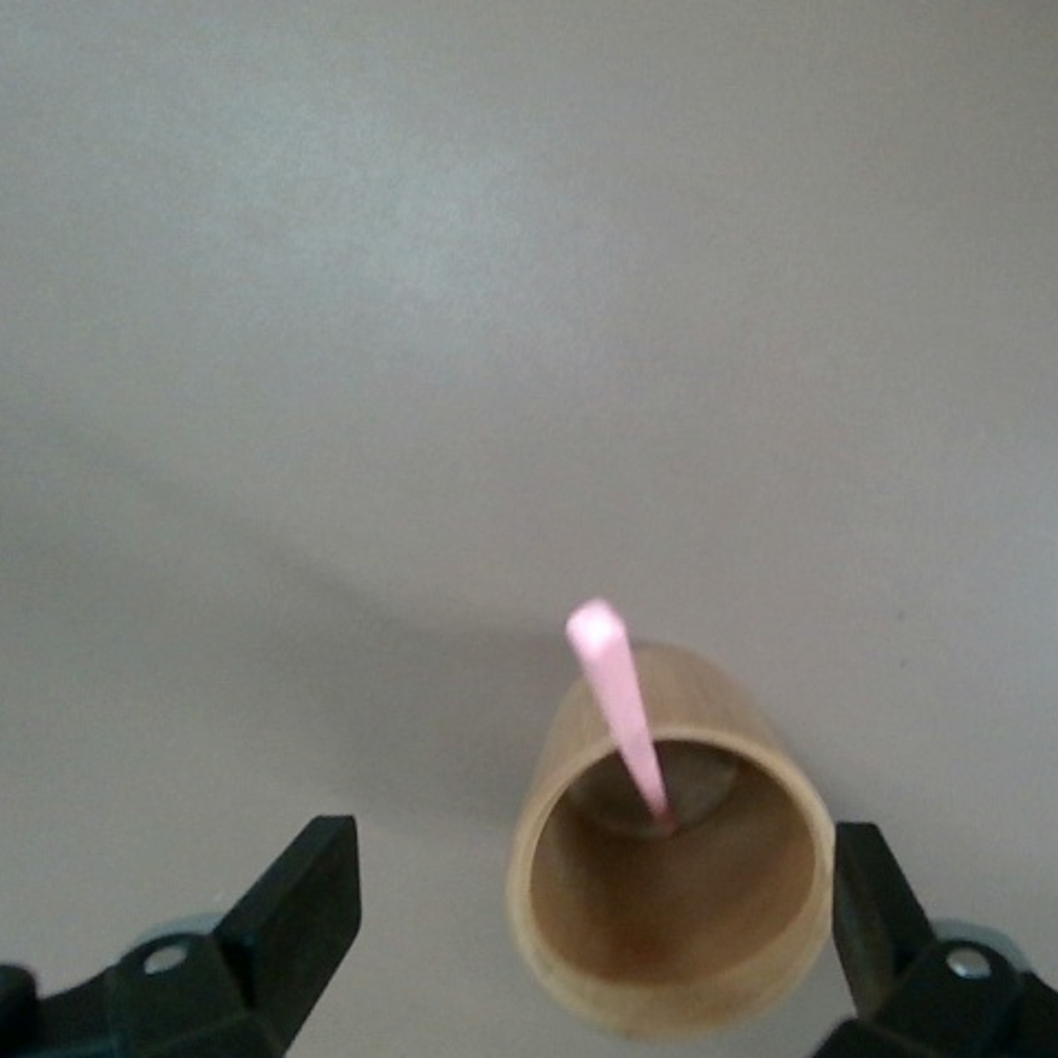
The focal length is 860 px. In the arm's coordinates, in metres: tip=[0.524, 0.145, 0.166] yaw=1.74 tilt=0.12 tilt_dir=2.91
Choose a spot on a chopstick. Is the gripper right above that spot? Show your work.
Chopstick: at (624, 715)
Spot straight below the gripper: (605, 771)
Gap right in the image ≈ 0.004 m
Gap up in the image ≈ 0.025 m
Image right, in the arm's axes = (cos(yaw), sin(yaw)) = (cos(1.74), sin(1.74)) = (-0.168, 0.986)
Image up, in the arm's axes = (-sin(yaw), cos(yaw)) = (-0.986, -0.168)
Move = gap right × image right + gap up × image up = 0.004 × (-0.168, 0.986) + 0.025 × (-0.986, -0.168) = (-0.025, 0.000) m
Goal = tip + move = (0.524, 0.145) + (-0.025, 0.000) = (0.499, 0.145) m
Distance to move = √((-0.025)² + 0.000²) = 0.025 m
Lined up (within 0.02 m)? 0.025 ≥ 0.02, so no
